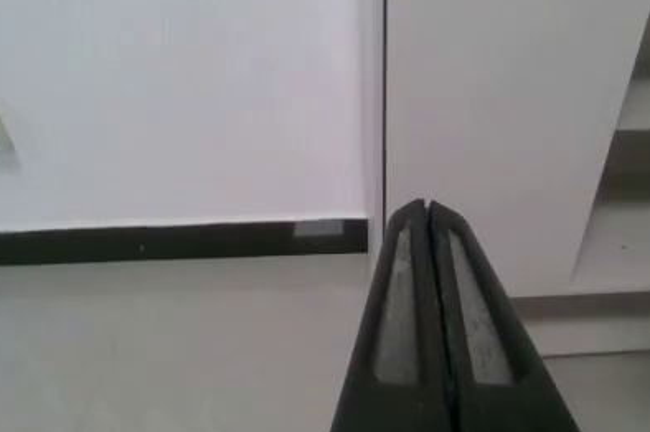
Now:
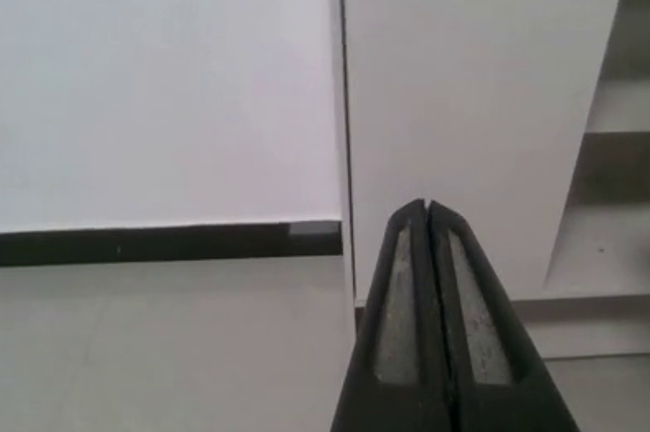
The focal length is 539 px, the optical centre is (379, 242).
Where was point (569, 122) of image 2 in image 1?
[599, 121]
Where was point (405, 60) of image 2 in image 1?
[441, 58]
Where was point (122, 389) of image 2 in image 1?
[151, 385]
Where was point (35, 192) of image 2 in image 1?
[62, 190]
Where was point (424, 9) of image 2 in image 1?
[463, 8]
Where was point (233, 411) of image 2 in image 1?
[261, 406]
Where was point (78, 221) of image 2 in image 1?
[103, 219]
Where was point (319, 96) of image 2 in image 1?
[344, 95]
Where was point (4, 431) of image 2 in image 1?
[35, 425]
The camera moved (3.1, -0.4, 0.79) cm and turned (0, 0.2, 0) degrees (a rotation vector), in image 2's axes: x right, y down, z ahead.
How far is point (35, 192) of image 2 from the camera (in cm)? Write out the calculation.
Same point in image 1: (62, 190)
Lens distortion: small
Corrected for the turn = (62, 190) rotated by (0, -0.2, 0) degrees = (59, 190)
Parallax in x = 59 − 35 = 24 px
Pixels from centre = 59 − 379 = -320 px
Depth = (focal length × move right − pixels from centre × move ahead) ÷ parallax = (539 × 3.1 − (-320) × 0.79) ÷ 24 = (1670.9 − (-252.8)) ÷ 24 = 1923.7 ÷ 24 = 80.2 cm
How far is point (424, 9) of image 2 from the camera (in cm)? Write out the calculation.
Same point in image 1: (463, 8)
Lens distortion: small
Corrected for the turn = (463, 8) rotated by (0, -0.2, 0) degrees = (461, 8)
Parallax in x = 461 − 424 = 37 px
Pixels from centre = 461 − 379 = 82 px
Depth = (focal length × move right − pixels from centre × move ahead) ÷ parallax = (539 × 3.1 − 82 × 0.79) ÷ 37 = (1670.9 − 64.78) ÷ 37 = 1606.12 ÷ 37 = 43.4 cm
